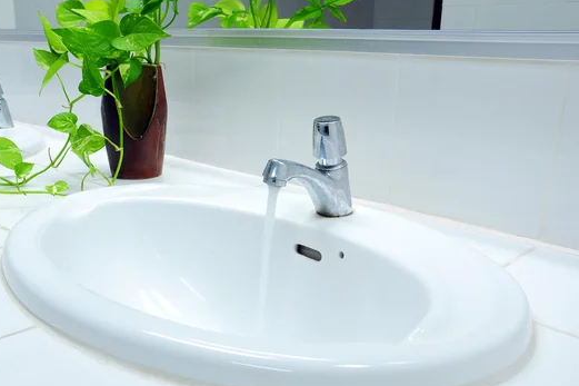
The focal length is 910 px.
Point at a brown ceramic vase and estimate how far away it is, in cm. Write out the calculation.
Position in the image: (138, 125)
Edges: (135, 178), (145, 66)
Apparent size = √((145 − 135)² + (178 − 66)²) = 112 px
Real size ≈ 15.8 cm
Distance from the camera = focal length × real size ÷ apparent size = 910 × 15.8 ÷ 112 = 128.4 cm
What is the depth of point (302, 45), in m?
1.211
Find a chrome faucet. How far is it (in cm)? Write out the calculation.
Position in the image: (323, 171)
Edges: (319, 118), (321, 215)
Apparent size = √((321 − 319)² + (215 − 118)²) = 97 px
Real size ≈ 11.0 cm
Distance from the camera = focal length × real size ÷ apparent size = 910 × 11.0 ÷ 97 = 103.2 cm
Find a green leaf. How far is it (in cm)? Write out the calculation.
Position in the image: (91, 40)
Edges: (62, 40), (119, 35)
Apparent size = √((119 − 62)² + (40 − 35)²) = 57 px
Real size ≈ 7.2 cm
Distance from the camera = focal length × real size ÷ apparent size = 910 × 7.2 ÷ 57 = 114.9 cm
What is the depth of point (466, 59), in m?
1.065
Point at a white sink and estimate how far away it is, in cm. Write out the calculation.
Position in the image: (306, 314)
Edges: (3, 256), (528, 332)
Apparent size = √((528 − 3)² + (332 − 256)²) = 530 px
Real size ≈ 57.7 cm
Distance from the camera = focal length × real size ÷ apparent size = 910 × 57.7 ÷ 530 = 99.1 cm
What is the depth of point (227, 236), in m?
1.120
